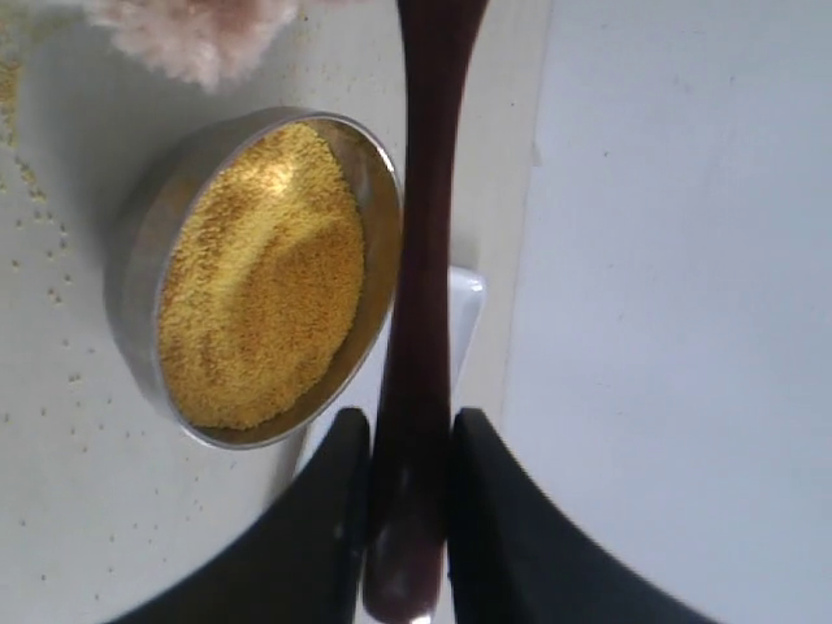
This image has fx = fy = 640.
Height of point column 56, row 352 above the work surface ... 0.000 m
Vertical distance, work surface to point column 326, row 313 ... 0.048 m
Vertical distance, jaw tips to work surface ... 0.178 m
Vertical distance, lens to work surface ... 0.229 m
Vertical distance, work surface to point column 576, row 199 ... 0.049 m
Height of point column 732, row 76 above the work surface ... 0.147 m
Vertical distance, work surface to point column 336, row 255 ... 0.043 m
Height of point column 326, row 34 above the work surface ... 0.000 m
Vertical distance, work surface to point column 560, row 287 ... 0.047 m
